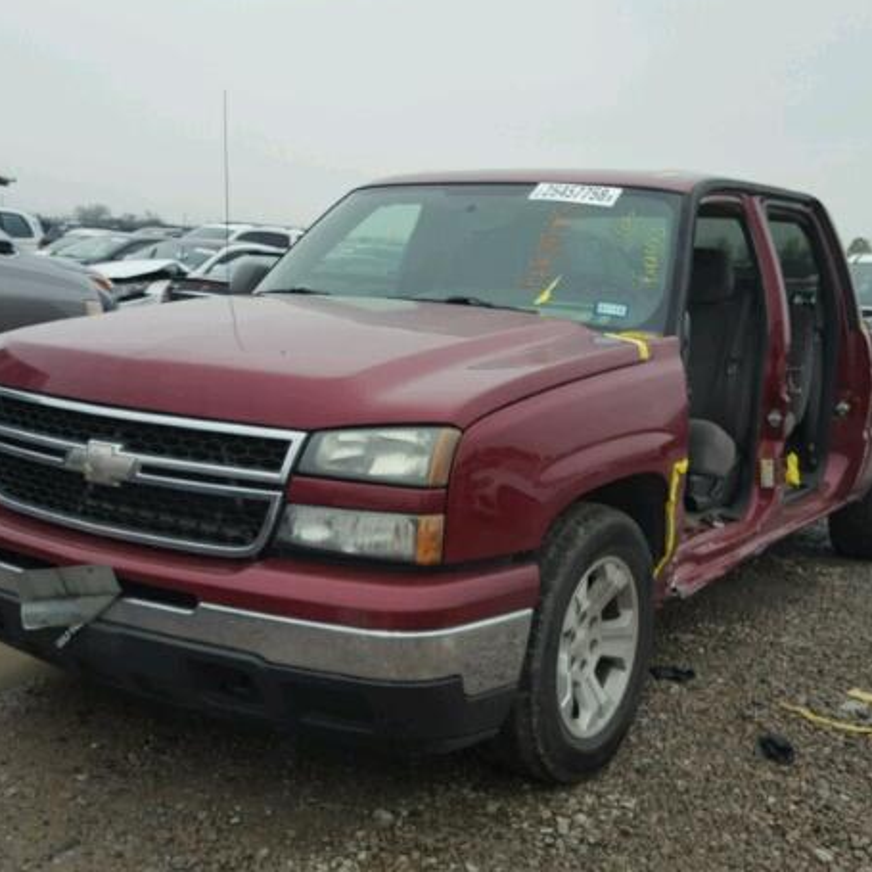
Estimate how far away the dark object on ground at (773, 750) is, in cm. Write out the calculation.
Endpoints: (757, 739), (795, 757)
True size: about 12.9 cm
Size in pixels = sqrt((795 - 757)^2 + (757 - 739)^2) = 42 px
Focal length: about 1130 px
Distance = focal length * true size / size in pixels = 1130 * 12.9 / 42 = 347.1 cm
